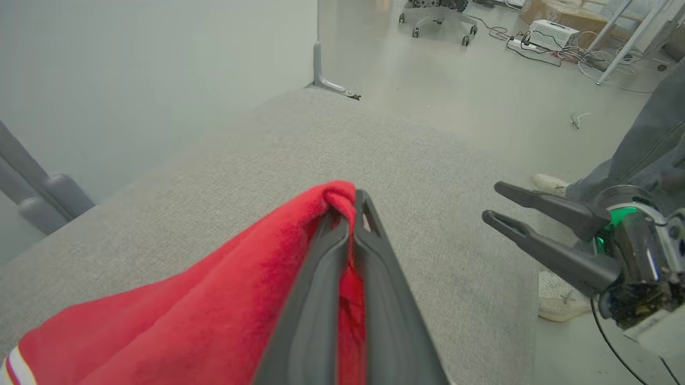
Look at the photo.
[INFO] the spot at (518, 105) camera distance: 151.3 cm
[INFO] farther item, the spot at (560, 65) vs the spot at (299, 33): The spot at (560, 65)
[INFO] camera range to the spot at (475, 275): 28.2 cm
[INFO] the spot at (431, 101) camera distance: 144.7 cm
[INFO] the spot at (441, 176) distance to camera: 40.0 cm
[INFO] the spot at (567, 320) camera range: 59.6 cm
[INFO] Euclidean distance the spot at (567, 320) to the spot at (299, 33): 117.5 cm
